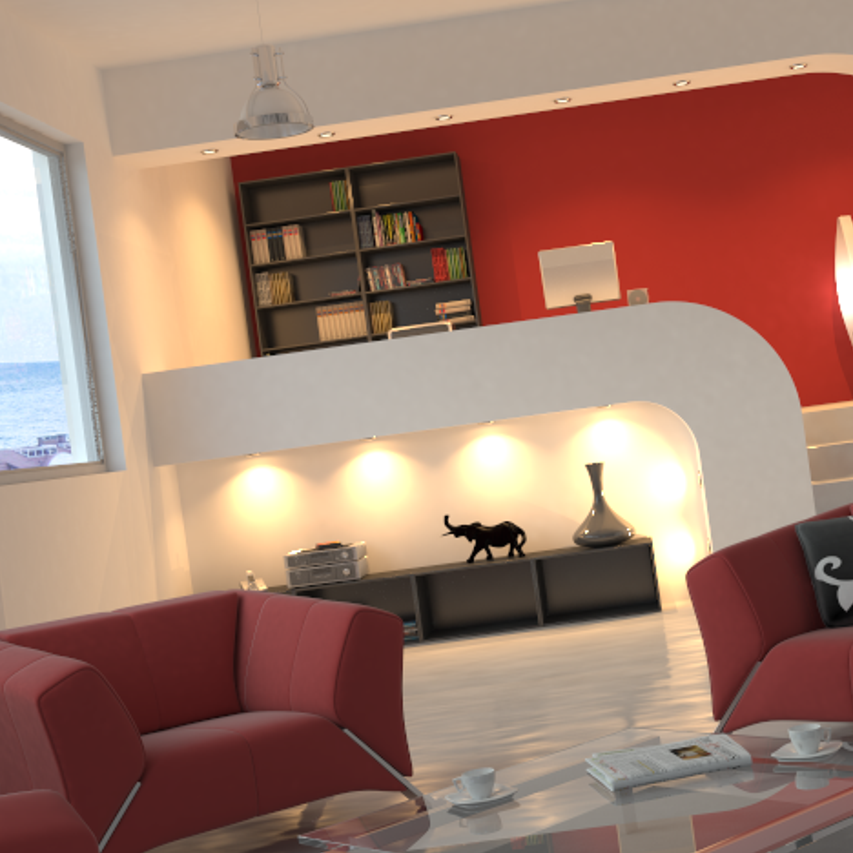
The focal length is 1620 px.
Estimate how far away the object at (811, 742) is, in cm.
382.0
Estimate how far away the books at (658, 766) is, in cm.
390.2
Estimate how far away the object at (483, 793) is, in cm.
381.7
